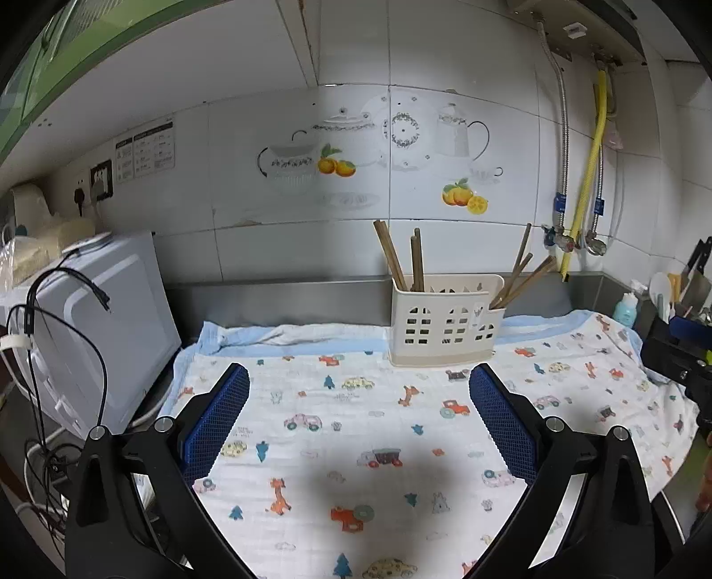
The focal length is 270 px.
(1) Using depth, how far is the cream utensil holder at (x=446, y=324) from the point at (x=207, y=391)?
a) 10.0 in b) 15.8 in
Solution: b
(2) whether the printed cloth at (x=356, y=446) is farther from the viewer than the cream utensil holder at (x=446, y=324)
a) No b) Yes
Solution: a
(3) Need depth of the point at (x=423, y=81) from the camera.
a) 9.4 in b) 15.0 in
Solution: b
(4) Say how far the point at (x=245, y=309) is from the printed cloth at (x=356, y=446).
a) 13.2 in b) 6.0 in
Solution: a
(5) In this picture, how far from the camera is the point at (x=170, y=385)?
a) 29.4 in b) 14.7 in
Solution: b
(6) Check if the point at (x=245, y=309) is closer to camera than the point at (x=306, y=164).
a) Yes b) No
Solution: b
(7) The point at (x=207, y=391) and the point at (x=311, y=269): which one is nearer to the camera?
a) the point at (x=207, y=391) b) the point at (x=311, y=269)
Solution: a
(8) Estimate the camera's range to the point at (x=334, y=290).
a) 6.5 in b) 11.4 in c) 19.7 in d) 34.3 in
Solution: c
